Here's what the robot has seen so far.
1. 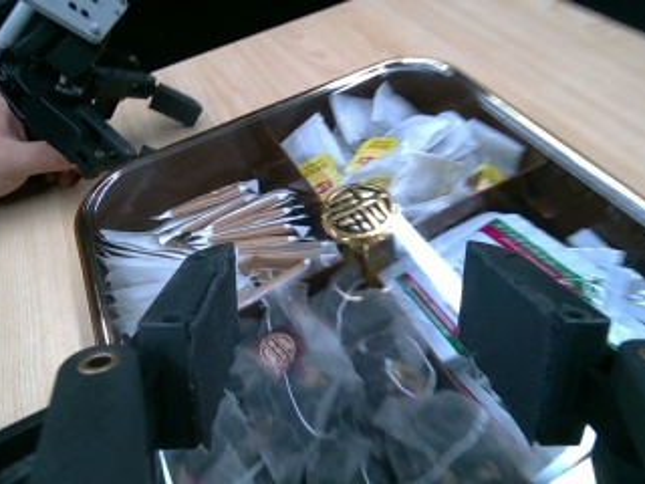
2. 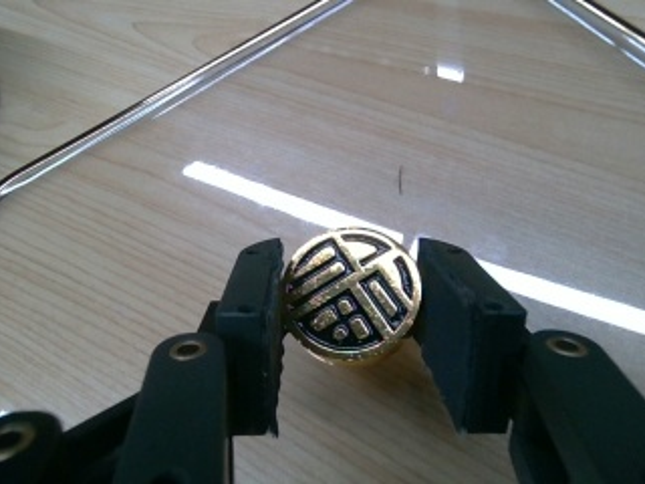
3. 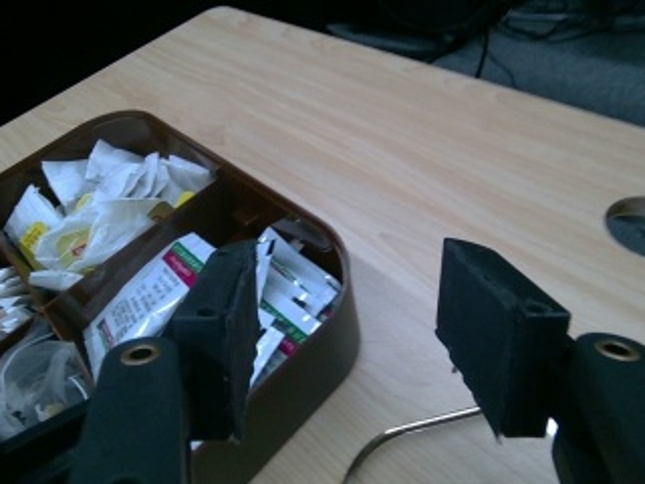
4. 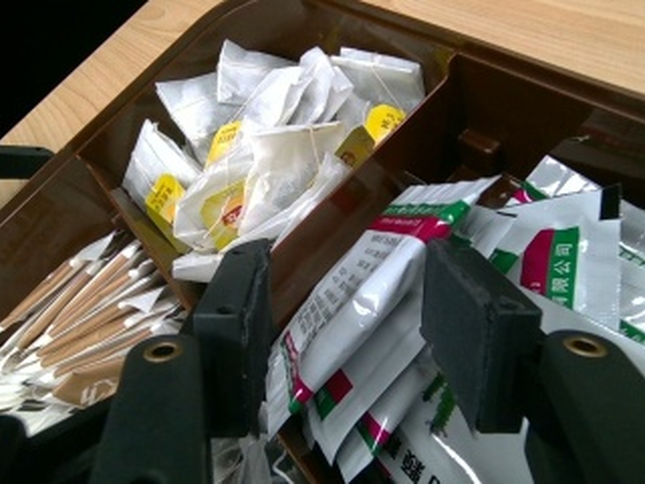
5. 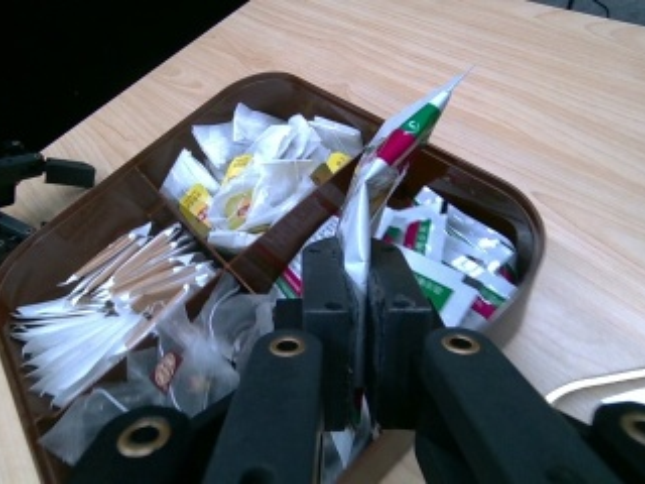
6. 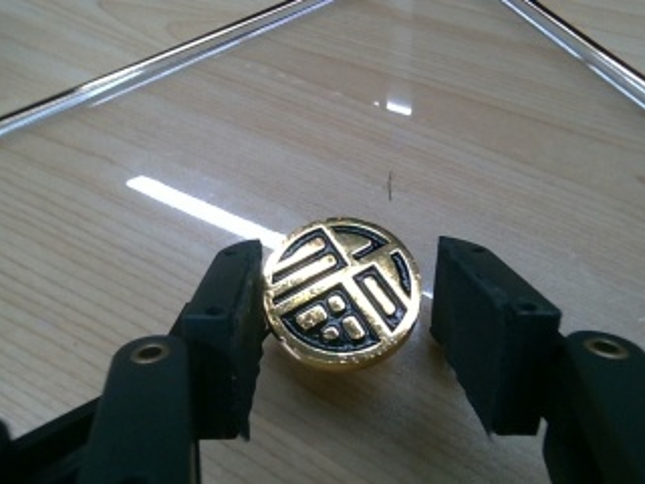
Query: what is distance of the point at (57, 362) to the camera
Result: roughly 11.4 centimetres
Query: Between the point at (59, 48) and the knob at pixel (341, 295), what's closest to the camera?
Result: the knob at pixel (341, 295)
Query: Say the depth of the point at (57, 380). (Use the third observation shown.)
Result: roughly 18.9 centimetres
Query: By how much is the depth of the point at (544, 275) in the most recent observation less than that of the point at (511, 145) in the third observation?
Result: 20.0 centimetres
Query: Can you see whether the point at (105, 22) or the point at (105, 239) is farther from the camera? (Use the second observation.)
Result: the point at (105, 22)
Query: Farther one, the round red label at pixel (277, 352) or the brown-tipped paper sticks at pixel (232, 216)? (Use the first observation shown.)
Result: the brown-tipped paper sticks
